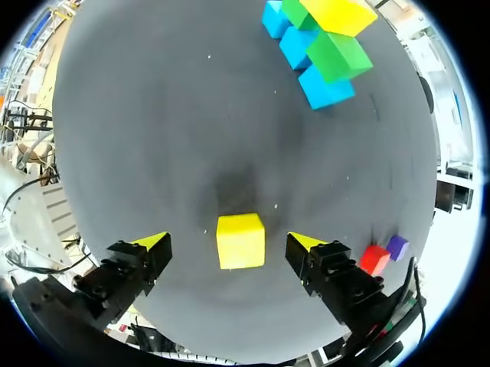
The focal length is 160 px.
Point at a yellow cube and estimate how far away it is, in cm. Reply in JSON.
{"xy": [240, 233], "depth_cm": 9.3}
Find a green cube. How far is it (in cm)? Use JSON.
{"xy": [342, 59], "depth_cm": 5.5}
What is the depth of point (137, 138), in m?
0.113
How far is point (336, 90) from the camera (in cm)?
8.4
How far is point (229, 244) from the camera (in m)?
0.093
